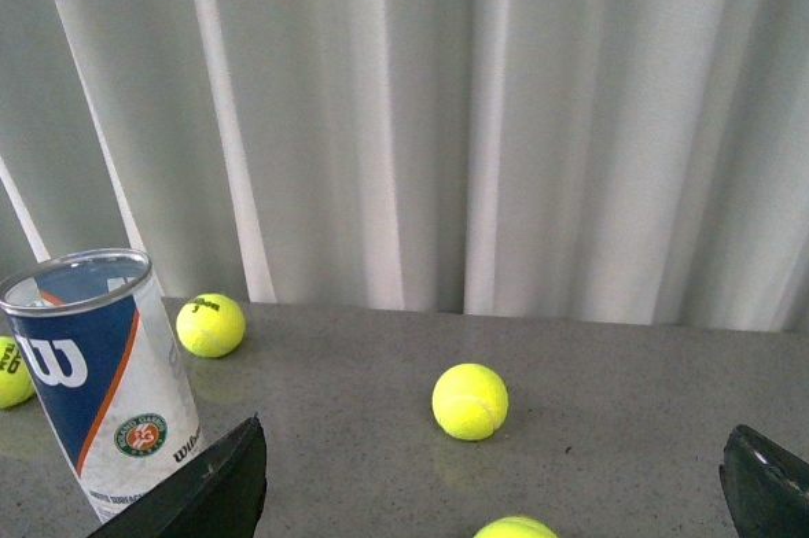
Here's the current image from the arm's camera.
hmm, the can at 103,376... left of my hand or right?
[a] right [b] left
[b]

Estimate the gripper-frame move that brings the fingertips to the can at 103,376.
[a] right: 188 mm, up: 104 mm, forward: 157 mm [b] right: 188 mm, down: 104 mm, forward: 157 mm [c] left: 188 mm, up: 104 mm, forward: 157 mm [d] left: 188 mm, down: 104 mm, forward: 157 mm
[d]

